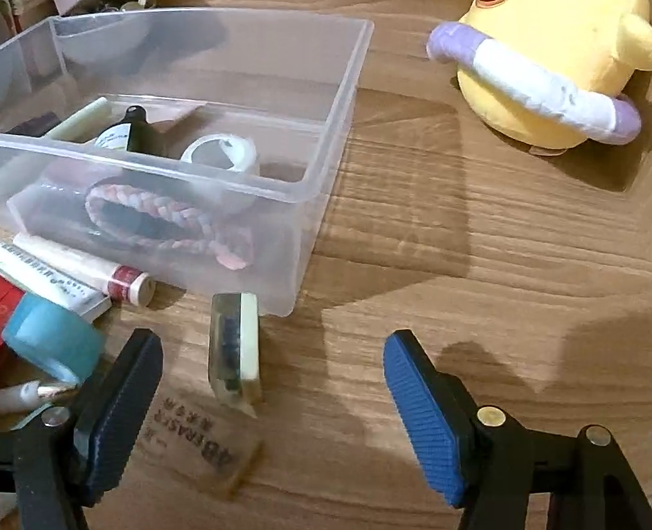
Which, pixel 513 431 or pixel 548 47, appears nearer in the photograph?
pixel 513 431

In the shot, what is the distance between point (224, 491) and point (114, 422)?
57 millimetres

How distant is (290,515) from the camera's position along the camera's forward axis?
11.4cm

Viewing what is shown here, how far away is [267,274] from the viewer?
0.141 meters

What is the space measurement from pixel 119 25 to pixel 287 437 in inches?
10.88

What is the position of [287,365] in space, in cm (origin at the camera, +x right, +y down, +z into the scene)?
(-1.4, 3.9, 14.9)

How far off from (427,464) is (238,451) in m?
0.063

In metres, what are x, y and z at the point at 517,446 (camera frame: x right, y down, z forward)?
(0.041, 0.038, 0.069)

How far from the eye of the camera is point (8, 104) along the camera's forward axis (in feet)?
0.654

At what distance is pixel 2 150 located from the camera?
0.377ft

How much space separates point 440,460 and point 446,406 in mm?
12

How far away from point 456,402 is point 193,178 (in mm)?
91

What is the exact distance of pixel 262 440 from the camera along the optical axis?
12.9 centimetres

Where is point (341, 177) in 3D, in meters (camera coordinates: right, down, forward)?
(0.009, -0.049, 0.220)

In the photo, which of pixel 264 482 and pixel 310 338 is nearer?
pixel 264 482

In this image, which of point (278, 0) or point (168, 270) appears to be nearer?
point (168, 270)

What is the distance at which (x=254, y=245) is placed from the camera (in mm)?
129

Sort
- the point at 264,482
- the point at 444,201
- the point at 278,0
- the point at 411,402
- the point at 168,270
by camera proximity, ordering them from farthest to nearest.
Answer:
the point at 278,0, the point at 444,201, the point at 168,270, the point at 264,482, the point at 411,402

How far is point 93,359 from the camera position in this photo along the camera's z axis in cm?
12.5

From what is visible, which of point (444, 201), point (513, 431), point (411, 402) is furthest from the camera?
point (444, 201)

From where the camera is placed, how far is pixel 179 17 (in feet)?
0.680

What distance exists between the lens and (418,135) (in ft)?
0.833
